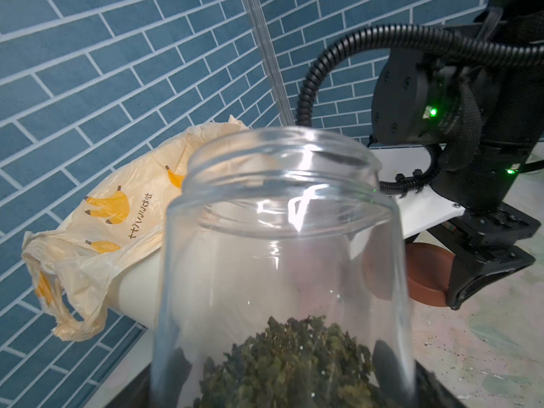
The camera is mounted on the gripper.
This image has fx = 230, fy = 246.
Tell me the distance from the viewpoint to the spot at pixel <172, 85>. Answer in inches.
About 22.5 inches.
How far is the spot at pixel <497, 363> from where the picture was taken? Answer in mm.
I'd say 265 millimetres.
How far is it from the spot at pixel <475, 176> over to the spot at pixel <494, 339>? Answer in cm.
The distance is about 26.0 centimetres.
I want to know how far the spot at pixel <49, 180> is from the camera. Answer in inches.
Around 16.5 inches.
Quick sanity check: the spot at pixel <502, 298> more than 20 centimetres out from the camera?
yep
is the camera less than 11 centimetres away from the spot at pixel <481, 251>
nope
